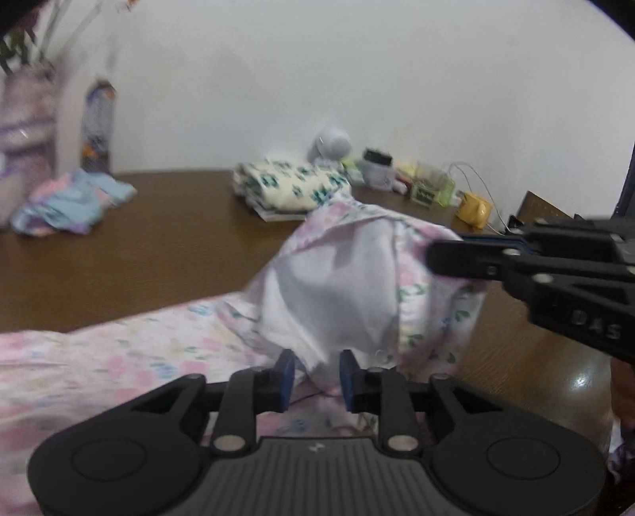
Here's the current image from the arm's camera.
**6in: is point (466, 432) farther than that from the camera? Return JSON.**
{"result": false}

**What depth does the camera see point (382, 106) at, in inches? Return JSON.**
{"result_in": 26.9}

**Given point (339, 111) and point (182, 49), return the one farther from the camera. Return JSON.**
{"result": "point (339, 111)"}

